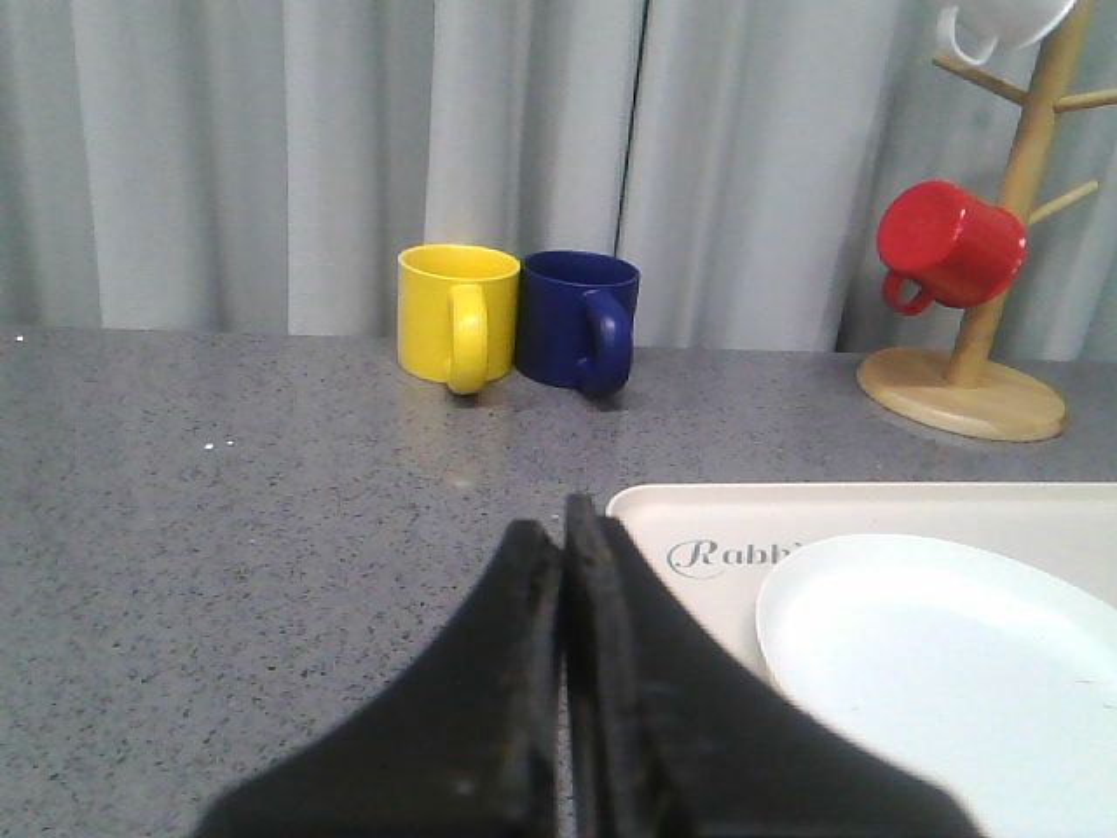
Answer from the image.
> What is the distance between the camera and the tray near (x=711, y=540)? Tell me briefly.
Approximately 0.457 m.
> Quick check: width of the yellow mug near (x=456, y=327)? Answer in a sentence.
That'd be about 0.083 m.
> The plate near (x=960, y=662) vs the yellow mug near (x=456, y=327), which is nearer the lens? Tell me briefly.
The plate, by the look of it.
